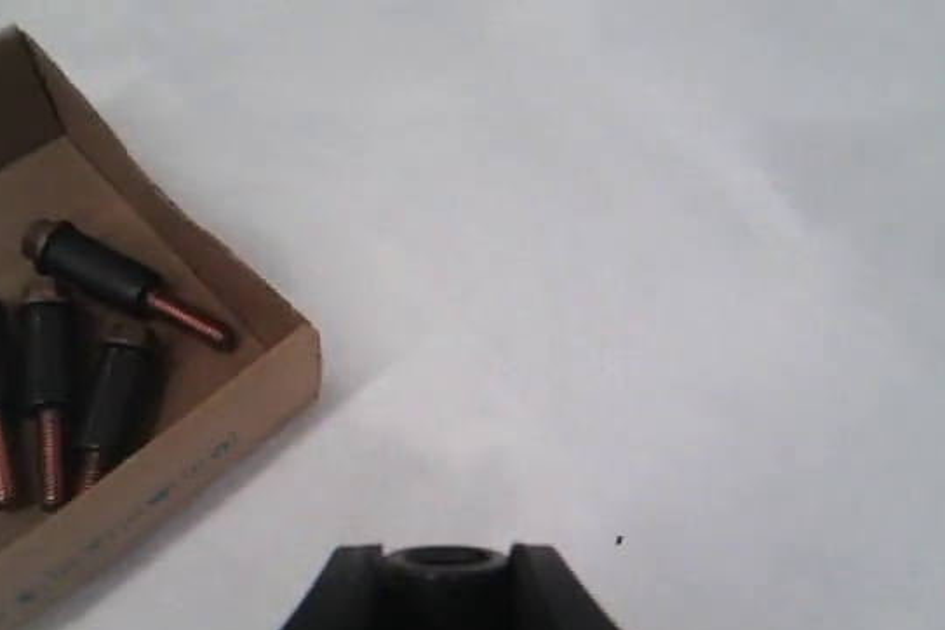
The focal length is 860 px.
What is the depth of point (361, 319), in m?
0.299
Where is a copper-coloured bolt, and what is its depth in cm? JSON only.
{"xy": [63, 253], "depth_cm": 27.7}
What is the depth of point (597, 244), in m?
0.323
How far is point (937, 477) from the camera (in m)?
0.306
